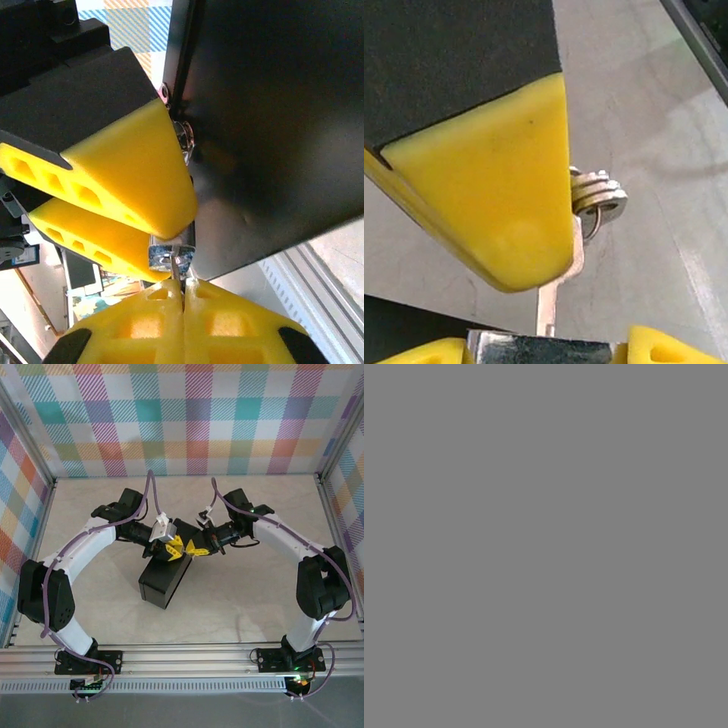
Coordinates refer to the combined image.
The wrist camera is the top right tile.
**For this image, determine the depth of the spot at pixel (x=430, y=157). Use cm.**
roughly 8.2 centimeters

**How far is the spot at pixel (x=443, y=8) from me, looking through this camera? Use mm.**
roughly 88 millimeters

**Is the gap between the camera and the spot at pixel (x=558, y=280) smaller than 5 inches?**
yes

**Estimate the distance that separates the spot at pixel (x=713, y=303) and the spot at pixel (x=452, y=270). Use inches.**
roughly 6.8 inches

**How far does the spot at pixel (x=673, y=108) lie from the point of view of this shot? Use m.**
roughly 0.420 meters

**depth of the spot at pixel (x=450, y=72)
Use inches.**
roughly 3.3 inches

